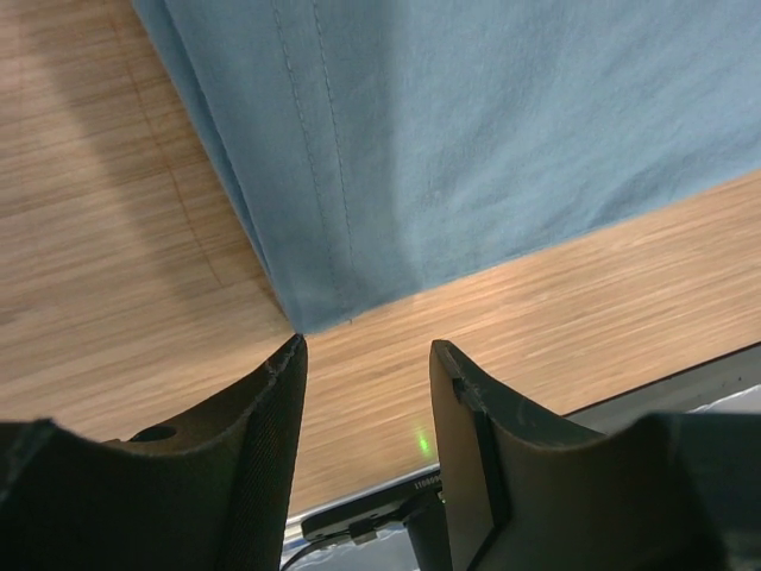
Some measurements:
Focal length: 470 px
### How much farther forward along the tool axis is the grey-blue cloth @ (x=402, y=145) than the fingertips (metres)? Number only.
0.015

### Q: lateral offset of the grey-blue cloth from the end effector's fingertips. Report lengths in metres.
0.008 to the right

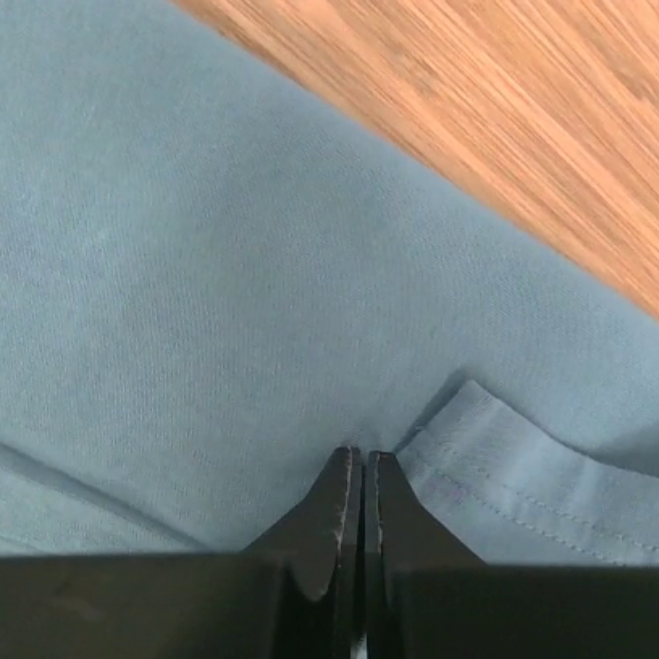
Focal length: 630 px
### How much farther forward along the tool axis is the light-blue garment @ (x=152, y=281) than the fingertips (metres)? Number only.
0.021

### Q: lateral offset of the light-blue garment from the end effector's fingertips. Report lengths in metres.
0.045 to the left

